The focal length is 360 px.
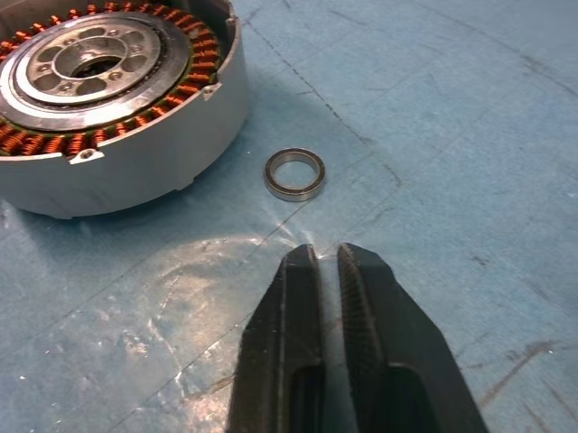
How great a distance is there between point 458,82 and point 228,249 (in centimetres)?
12.0

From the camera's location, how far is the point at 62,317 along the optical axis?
99 mm

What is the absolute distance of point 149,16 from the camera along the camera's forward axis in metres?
0.129

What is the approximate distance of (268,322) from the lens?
68 mm

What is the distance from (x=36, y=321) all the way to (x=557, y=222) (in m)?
0.160

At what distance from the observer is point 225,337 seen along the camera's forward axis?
0.096 metres

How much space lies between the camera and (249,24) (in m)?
0.173

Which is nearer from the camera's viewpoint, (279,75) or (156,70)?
(156,70)

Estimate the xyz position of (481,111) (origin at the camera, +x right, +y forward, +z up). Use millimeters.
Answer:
(78, 141, 43)

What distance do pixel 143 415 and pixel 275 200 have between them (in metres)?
0.070

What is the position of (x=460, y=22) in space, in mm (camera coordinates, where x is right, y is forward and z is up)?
(88, 177, 99)

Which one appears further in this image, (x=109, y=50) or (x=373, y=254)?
(x=109, y=50)

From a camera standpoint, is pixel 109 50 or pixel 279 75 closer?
pixel 109 50

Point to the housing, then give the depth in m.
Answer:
[99, 89], 0.112 m

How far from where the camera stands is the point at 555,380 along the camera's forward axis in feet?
0.290

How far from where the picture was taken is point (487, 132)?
0.134 meters

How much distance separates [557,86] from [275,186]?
132 mm

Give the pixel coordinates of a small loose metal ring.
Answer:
(296, 172)

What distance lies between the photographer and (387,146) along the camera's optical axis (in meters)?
0.130
